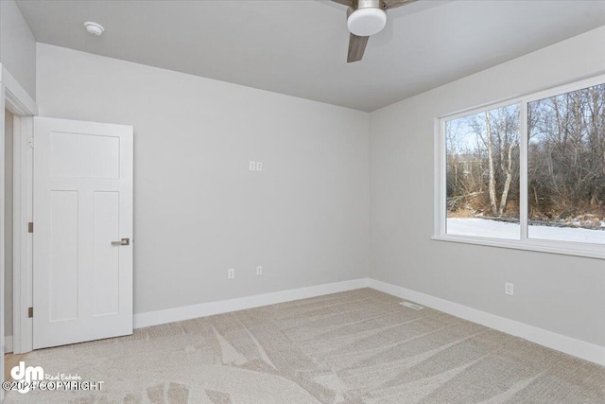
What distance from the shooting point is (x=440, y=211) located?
3.89m

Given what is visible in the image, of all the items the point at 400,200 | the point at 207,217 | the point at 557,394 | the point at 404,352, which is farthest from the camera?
the point at 400,200

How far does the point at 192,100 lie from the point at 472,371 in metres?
3.71

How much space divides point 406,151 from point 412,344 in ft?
8.19

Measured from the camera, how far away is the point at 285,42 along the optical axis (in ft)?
9.16

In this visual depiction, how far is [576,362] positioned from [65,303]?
4.35 meters

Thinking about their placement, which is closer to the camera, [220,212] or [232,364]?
[232,364]

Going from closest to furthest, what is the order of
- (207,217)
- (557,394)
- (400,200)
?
(557,394), (207,217), (400,200)

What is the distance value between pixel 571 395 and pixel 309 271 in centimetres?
284

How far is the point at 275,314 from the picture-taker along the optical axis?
11.8 ft

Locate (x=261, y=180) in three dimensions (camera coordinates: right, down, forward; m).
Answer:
(-0.53, -0.28, 3.97)

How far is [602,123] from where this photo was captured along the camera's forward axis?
263 centimetres

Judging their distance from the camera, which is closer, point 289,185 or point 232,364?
point 232,364

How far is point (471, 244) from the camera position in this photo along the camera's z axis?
11.4ft

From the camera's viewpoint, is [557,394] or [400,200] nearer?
[557,394]

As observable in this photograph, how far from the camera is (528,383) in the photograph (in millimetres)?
2230

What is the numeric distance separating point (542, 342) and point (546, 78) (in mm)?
2413

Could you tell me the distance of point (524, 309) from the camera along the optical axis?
2.98 meters

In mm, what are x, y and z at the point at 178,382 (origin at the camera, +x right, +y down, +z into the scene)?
(-886, 1287, 2213)

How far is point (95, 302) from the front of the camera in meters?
2.86

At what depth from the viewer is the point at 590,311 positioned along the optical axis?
101 inches

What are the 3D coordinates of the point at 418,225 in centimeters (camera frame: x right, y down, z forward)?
(152, 31, 408)

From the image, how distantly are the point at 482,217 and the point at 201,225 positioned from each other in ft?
10.5
